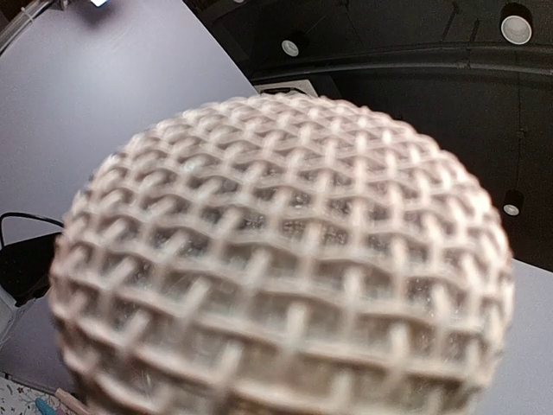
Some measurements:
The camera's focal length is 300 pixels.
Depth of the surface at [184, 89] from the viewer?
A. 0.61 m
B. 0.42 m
A
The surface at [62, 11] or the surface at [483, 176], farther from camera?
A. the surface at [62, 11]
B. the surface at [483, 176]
B
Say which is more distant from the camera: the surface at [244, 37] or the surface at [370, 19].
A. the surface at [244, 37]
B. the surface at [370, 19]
A
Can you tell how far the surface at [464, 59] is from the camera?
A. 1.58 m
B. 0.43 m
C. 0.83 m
A
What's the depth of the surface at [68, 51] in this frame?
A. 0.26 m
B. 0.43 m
B
